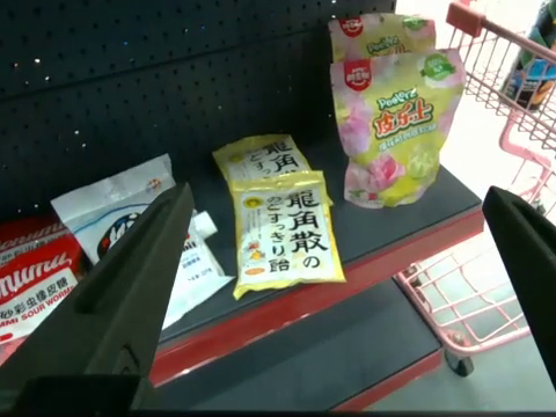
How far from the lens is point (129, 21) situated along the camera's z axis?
1.558 feet

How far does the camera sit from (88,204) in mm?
500

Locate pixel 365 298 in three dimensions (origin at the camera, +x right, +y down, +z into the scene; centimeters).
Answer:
(20.5, 21.1, 87.1)

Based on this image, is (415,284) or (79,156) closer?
(79,156)

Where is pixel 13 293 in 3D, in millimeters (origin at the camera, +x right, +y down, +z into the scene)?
(-285, 93, 437)

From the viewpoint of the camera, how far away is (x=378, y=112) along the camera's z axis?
461mm

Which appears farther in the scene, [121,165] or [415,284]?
[415,284]

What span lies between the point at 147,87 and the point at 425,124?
0.374 meters

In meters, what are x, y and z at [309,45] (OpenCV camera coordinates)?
(0.050, -0.248, 0.583)

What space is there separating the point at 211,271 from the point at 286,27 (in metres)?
0.359

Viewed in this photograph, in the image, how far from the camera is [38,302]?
1.409ft

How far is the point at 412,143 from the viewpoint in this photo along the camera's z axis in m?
0.490

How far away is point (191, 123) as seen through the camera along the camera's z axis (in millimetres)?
594

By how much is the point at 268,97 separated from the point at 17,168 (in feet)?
1.179

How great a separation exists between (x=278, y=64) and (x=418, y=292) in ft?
1.971

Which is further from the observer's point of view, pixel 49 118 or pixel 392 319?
pixel 392 319

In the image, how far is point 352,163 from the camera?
0.507m

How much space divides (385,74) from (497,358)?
0.801 meters

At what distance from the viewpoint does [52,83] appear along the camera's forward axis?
0.488 metres

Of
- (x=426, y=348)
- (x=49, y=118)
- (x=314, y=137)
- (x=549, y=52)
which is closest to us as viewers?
(x=549, y=52)

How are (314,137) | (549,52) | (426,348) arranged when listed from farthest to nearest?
1. (426,348)
2. (314,137)
3. (549,52)

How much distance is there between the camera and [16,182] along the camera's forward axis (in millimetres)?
546

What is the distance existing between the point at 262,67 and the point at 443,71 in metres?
0.260
